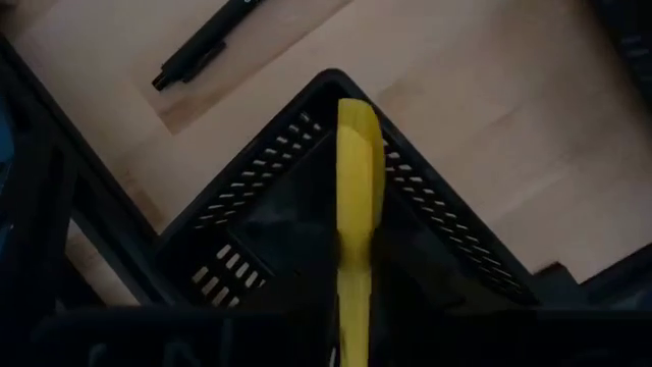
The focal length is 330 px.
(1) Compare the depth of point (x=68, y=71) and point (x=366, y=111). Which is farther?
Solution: Point (x=68, y=71).
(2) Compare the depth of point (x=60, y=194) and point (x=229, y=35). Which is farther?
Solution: Point (x=229, y=35).
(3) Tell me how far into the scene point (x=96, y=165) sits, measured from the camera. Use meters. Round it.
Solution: 0.18 meters.
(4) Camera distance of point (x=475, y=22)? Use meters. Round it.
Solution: 0.17 meters.
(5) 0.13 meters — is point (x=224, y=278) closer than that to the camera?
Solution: No.
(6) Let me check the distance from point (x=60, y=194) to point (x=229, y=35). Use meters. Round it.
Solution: 0.11 meters.
